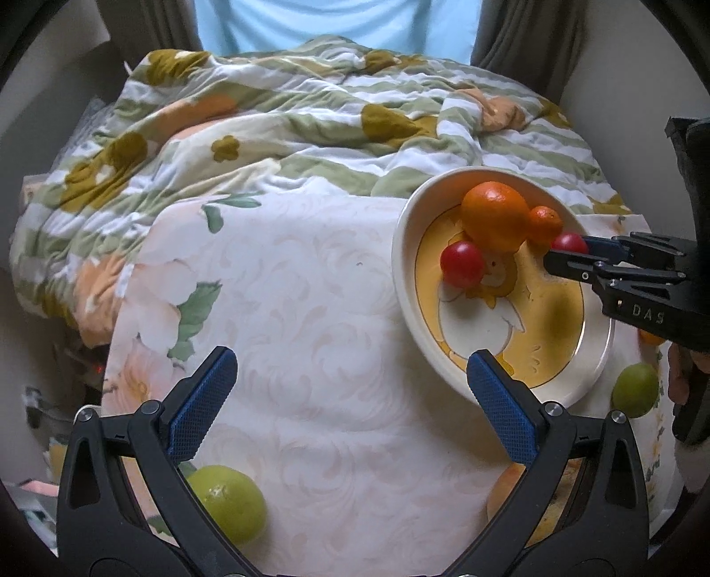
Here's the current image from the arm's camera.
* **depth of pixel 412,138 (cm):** 48.1
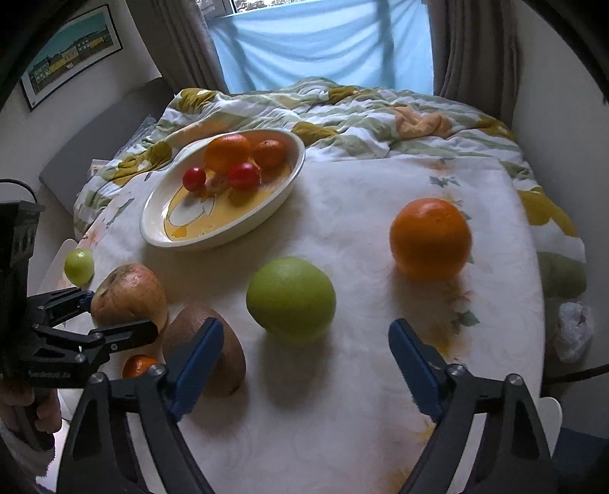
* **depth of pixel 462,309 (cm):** 13.4
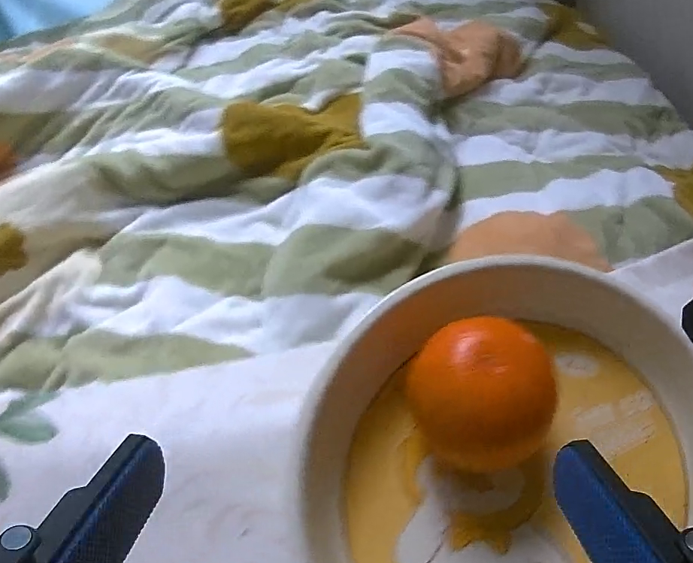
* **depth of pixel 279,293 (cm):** 40.0
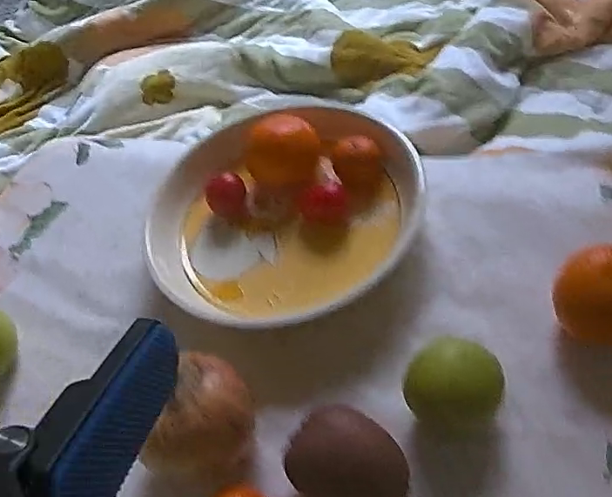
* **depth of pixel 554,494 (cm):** 23.4
